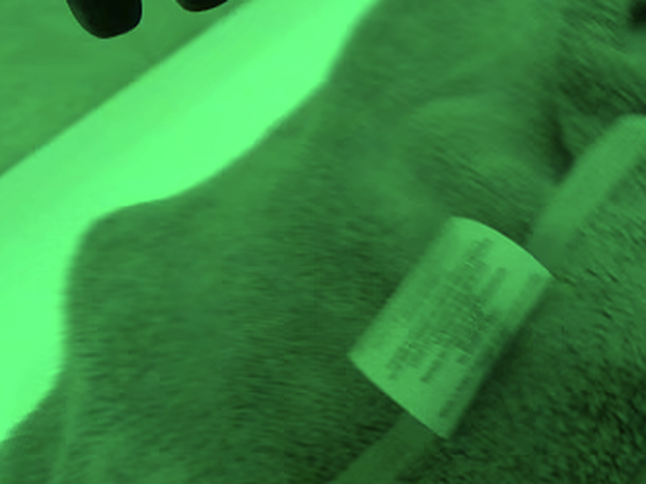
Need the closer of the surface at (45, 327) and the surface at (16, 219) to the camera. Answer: The surface at (45, 327)
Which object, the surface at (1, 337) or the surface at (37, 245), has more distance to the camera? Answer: The surface at (37, 245)
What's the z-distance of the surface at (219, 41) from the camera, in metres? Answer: Around 0.662 meters
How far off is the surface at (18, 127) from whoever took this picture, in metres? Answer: Around 0.646 meters
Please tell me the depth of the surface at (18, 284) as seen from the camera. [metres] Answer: Around 0.486 meters
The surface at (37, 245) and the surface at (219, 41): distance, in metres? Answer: Around 0.246 meters
